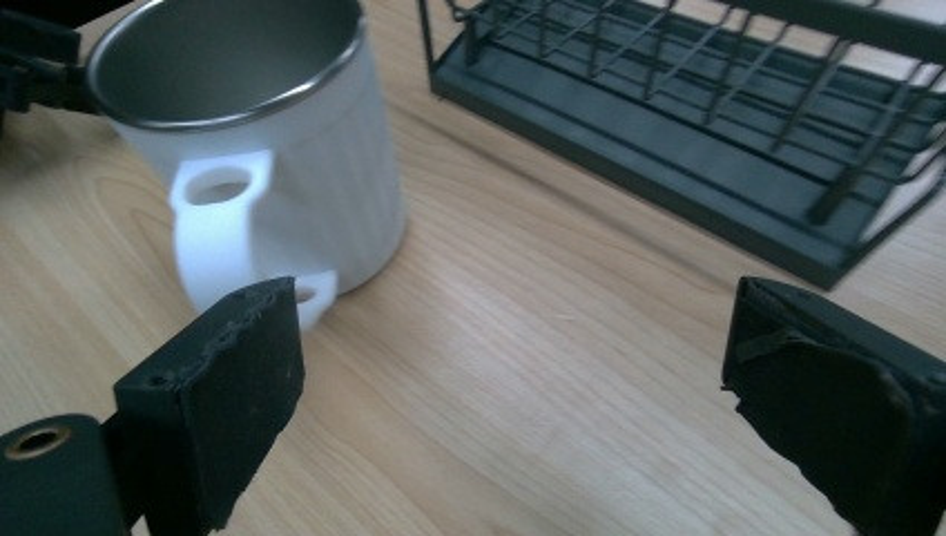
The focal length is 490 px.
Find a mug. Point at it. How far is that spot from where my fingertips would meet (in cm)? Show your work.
Where the fingertips would meet: at (510, 295), depth ≈ 11.2 cm
Mug: at (262, 184), depth ≈ 13.1 cm
Ahead = object depth - fingertip depth = 13.1 - 11.2 = 1.9 cm
Right of the fingertips ≈ -6.6 cm
Down from the fingertips ≈ -2.9 cm
Distance = √(ahead² + right² + down²) = √(1.9² + (-6.6)² + (-2.9)²) = 7.5 cm
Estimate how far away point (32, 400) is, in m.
0.20
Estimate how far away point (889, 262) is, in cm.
20.6
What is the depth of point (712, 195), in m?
0.21
